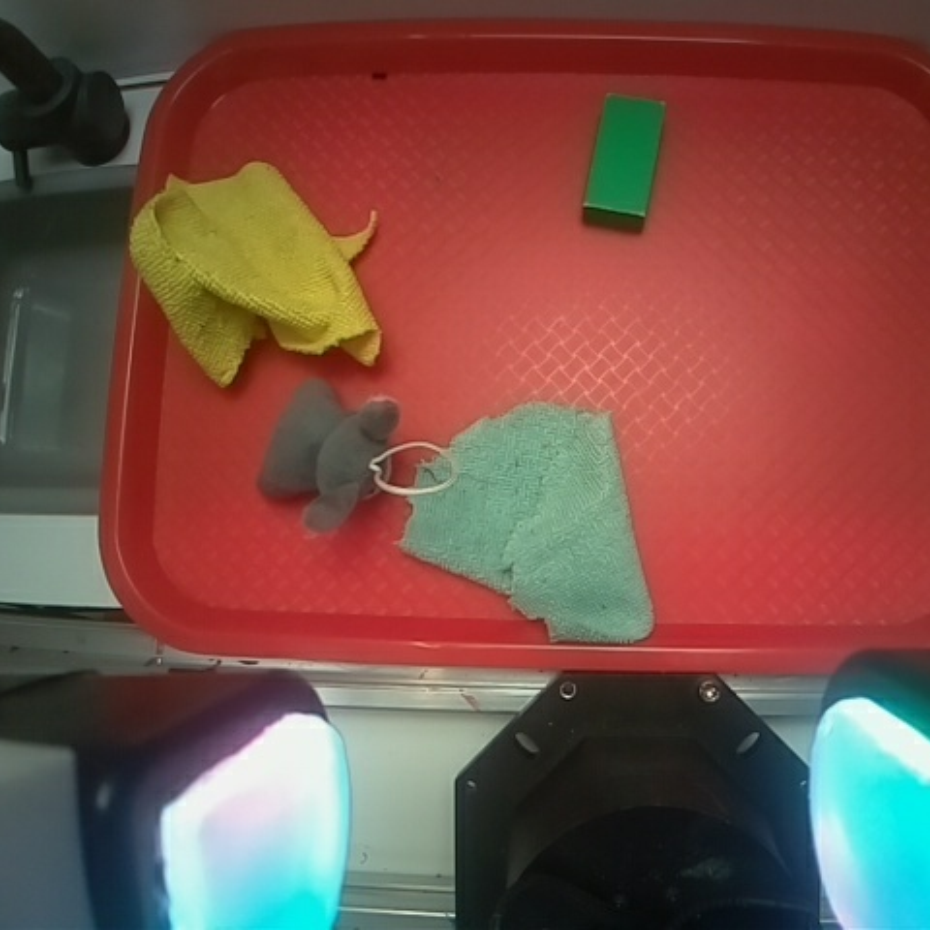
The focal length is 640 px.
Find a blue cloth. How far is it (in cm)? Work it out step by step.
Location: (541, 512)
Endpoints: (417, 559), (631, 512)
Size in pixels = √((631 - 417)² + (559 - 512)²) = 219 px
Physical size ≈ 9.6 cm
Depth = focal length × physical size / size in pixels = 640 × 9.6 / 219 = 28.1 cm
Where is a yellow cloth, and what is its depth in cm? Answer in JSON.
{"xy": [250, 272], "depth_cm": 26.5}
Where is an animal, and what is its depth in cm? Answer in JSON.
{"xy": [322, 452], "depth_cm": 25.2}
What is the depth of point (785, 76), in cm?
30.5
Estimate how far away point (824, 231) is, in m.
0.30
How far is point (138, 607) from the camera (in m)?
0.27
